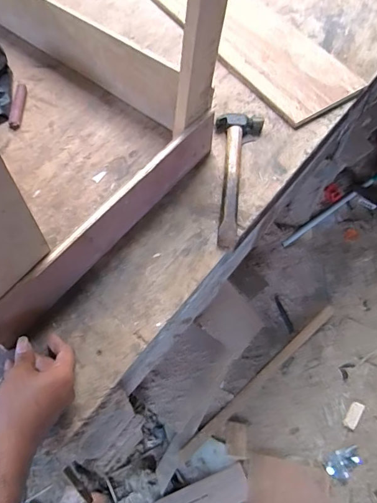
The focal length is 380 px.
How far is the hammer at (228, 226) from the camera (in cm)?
62.6
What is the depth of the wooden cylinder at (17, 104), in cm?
72.2
